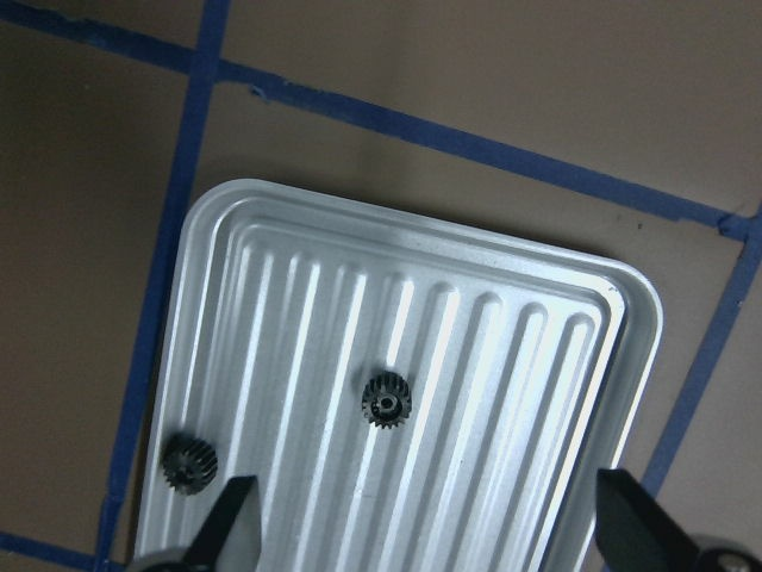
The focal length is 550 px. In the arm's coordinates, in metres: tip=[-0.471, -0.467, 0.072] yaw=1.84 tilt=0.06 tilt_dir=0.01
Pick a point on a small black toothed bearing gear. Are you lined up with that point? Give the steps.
Small black toothed bearing gear: pixel (387, 405)
Going straight down, the gripper lands at: (414, 391)
Error right in the image ≈ -0.011 m
Error up in the image ≈ -0.005 m
Image right, in the arm's axes = (cos(yaw), sin(yaw)) = (cos(1.84), sin(1.84)) = (-0.266, 0.964)
Image up, in the arm's axes = (-sin(yaw), cos(yaw)) = (-0.964, -0.266)
Move = error right × image right + error up × image up = -0.011 × (-0.266, 0.964) + (-0.005) × (-0.964, -0.266) = (0.008, -0.009) m
Target = tip + move = (-0.471, -0.467) + (0.008, -0.009) = (-0.463, -0.476) m
Distance to move = √(0.008² + (-0.009)²) = 0.012 m
Lined up (within 0.02 m)? 0.012 < 0.02, so yes
